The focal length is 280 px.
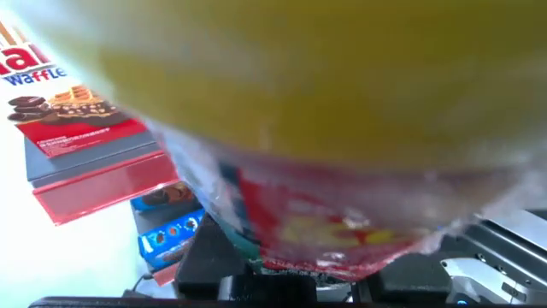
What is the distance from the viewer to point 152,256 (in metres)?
0.494

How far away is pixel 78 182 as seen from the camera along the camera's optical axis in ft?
0.849

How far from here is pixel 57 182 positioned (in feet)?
0.830

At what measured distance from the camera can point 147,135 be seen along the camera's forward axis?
288 mm

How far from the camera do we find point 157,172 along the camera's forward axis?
0.290m

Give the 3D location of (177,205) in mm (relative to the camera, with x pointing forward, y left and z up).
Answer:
(605, 209, -107)

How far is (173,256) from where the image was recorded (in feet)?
1.693

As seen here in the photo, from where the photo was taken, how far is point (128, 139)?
28.4 cm

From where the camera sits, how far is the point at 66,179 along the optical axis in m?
0.256

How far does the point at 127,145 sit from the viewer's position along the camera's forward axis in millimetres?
281
